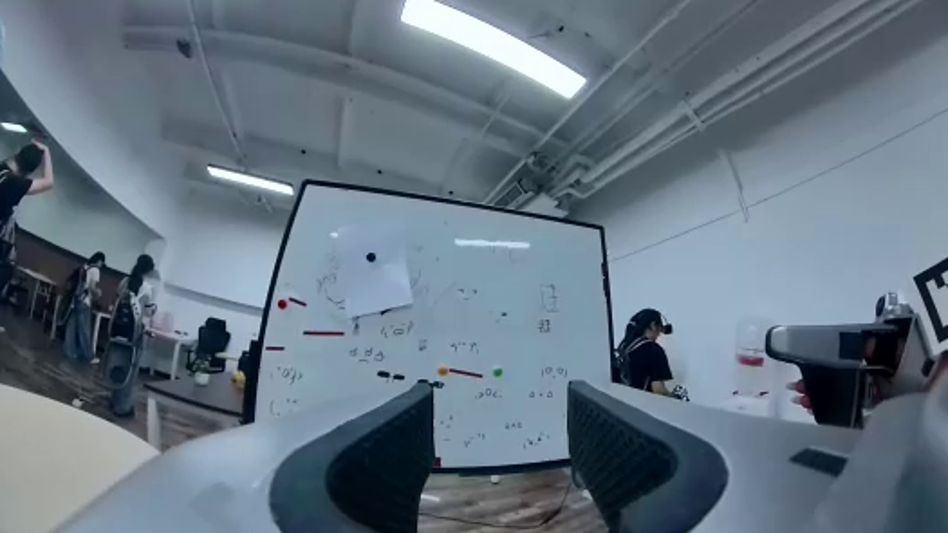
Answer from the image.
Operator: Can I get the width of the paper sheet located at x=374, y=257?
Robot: 21.9 cm.
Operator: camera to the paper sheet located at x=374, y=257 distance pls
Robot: 84.5 cm.
